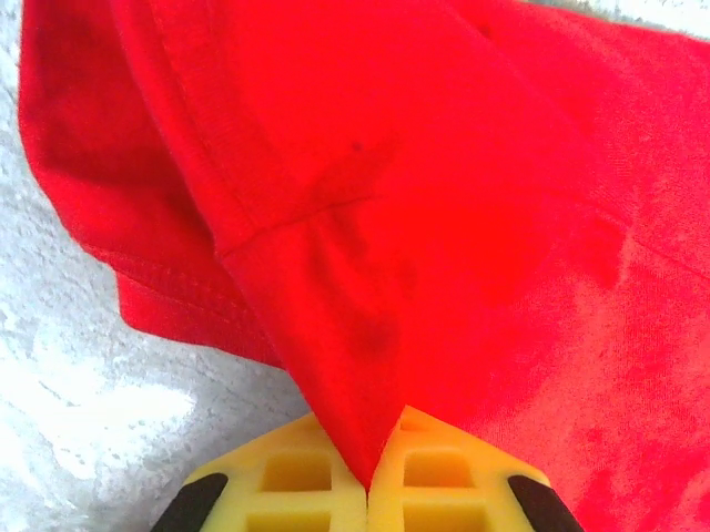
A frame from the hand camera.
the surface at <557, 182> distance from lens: 0.131 m
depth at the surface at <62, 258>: 0.114 m
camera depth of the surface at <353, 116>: 0.122 m
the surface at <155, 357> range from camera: 0.122 m
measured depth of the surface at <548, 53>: 0.127 m
